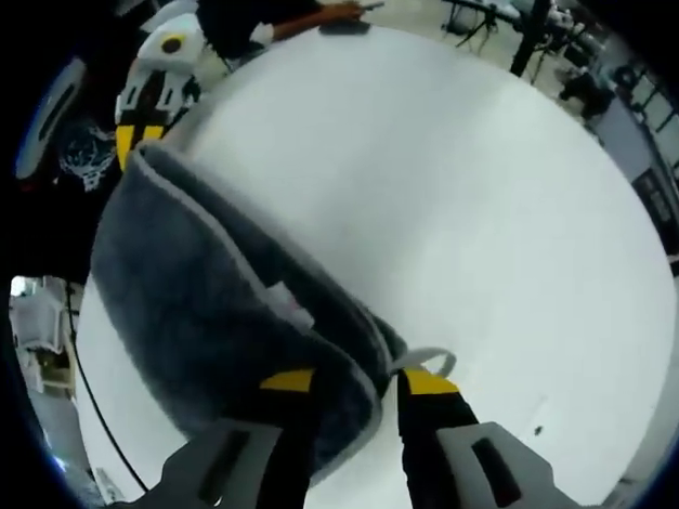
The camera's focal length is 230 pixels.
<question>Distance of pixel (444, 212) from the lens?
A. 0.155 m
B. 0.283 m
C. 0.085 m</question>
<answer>A.</answer>
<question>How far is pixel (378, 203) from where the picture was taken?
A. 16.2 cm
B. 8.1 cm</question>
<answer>A.</answer>
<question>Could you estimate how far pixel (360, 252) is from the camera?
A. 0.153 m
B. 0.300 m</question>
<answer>A.</answer>
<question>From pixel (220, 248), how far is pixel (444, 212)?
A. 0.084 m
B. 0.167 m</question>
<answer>B.</answer>
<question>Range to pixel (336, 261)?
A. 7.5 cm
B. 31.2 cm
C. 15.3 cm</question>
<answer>C.</answer>
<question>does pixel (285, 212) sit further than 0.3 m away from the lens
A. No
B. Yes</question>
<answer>A.</answer>
